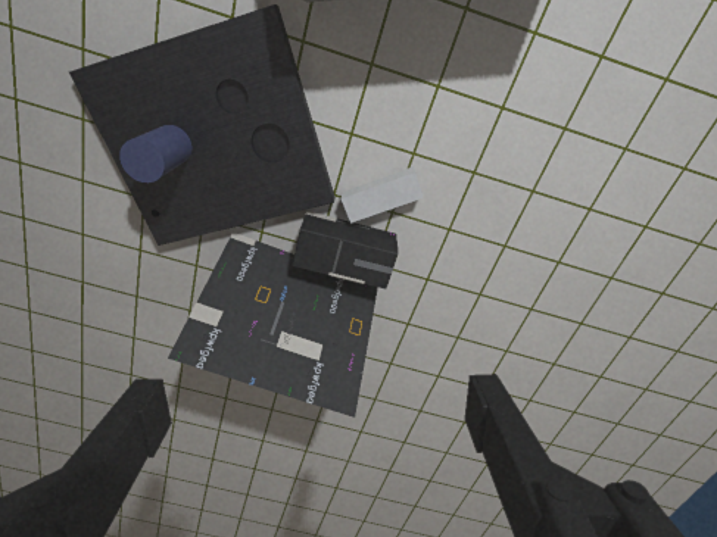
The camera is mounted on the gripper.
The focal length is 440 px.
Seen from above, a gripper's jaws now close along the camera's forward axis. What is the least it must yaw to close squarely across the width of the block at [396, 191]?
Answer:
21°
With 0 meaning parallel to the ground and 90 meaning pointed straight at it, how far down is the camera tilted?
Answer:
63°
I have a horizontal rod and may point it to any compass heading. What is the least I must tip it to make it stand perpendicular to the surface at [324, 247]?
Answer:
90°
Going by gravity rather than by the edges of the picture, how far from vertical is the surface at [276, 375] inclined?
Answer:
21°
